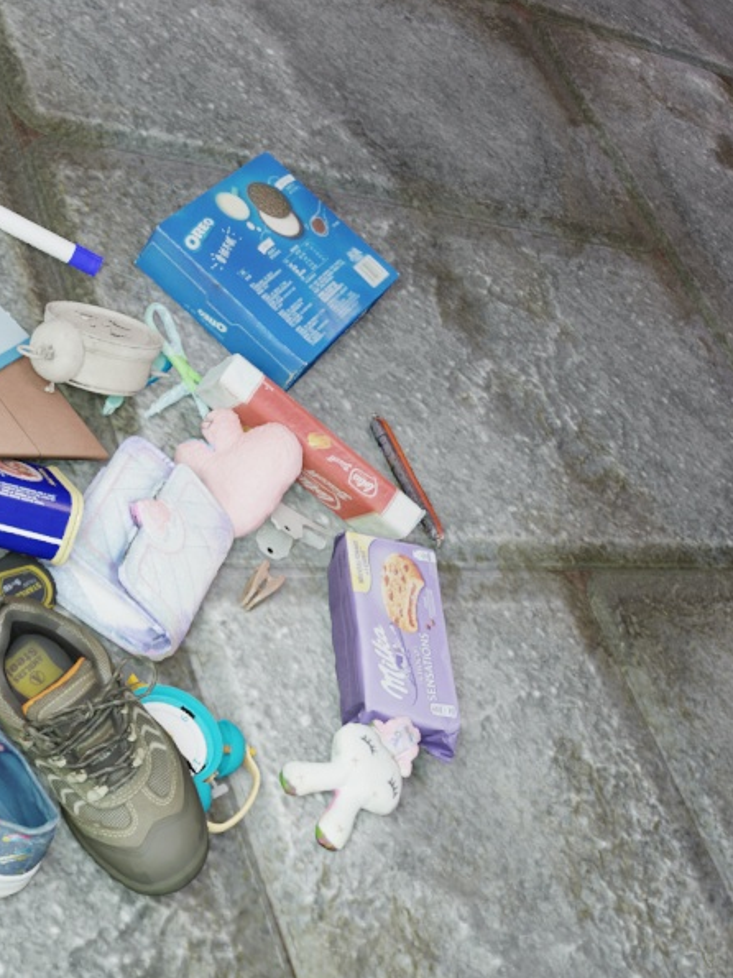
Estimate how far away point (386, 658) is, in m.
1.246
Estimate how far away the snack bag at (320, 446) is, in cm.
134.1
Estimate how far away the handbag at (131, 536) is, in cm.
119.2
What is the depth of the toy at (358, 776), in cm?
117.1
